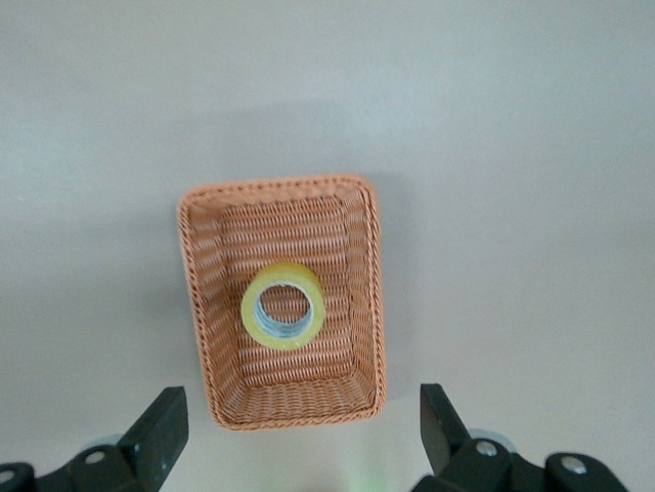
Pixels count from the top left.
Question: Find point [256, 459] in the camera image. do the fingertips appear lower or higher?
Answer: The fingertips are higher in the camera image.

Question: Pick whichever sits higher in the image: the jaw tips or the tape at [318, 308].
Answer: The tape at [318, 308] is higher in the image.

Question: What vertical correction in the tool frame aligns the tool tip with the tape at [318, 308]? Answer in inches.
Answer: Shift 2.5 in down.

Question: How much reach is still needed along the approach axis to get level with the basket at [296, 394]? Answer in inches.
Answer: The basket at [296, 394] is 15.6 in ahead.

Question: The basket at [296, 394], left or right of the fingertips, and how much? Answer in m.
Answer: My estimate is 0.035 m left.

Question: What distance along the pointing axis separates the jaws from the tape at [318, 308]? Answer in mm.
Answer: Close to 359 mm.

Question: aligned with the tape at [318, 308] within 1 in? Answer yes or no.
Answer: No.

